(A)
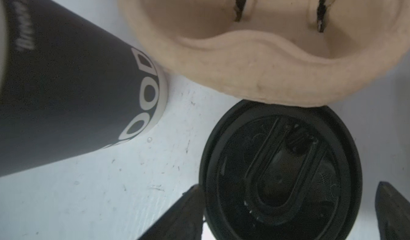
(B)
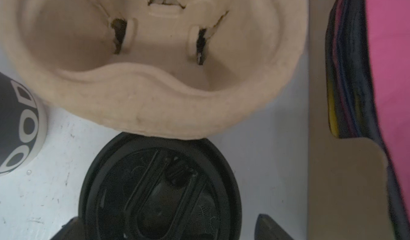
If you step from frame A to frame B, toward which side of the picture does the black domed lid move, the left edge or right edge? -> left edge
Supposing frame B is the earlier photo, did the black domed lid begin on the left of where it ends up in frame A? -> yes
